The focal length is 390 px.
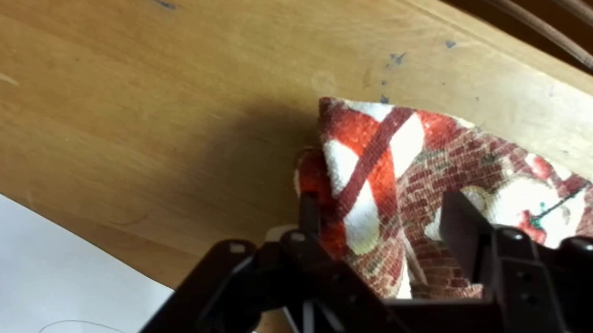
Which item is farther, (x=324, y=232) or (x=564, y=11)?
(x=564, y=11)

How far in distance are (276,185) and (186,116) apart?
0.063 metres

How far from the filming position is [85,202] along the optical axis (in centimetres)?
22.3

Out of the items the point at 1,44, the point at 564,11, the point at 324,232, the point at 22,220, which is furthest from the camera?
the point at 564,11

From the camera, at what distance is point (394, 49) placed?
214 mm

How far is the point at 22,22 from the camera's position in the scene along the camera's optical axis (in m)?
0.200

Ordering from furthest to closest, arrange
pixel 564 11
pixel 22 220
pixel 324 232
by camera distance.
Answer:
1. pixel 564 11
2. pixel 22 220
3. pixel 324 232

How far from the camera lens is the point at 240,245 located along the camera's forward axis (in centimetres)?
11.8

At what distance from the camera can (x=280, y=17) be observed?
20.7 centimetres

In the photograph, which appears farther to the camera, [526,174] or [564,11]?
[564,11]

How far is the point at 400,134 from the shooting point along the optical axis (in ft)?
0.581

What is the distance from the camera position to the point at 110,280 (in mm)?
235

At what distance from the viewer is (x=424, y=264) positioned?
0.732 feet

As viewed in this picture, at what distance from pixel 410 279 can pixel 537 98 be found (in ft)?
0.432

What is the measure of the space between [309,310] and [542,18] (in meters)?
0.325

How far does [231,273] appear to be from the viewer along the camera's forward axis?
0.347 feet

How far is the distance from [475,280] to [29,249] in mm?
233

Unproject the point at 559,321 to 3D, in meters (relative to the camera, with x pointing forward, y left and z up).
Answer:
(0.077, -0.054, -0.031)

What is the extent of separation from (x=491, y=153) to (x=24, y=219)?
0.256 meters

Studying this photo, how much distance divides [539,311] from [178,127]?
0.610 feet

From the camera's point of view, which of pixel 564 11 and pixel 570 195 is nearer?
pixel 570 195

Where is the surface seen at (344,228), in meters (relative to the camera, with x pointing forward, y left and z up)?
(0.159, -0.020, -0.025)

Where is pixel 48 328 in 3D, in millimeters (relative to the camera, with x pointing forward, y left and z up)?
(240, 148, -97)
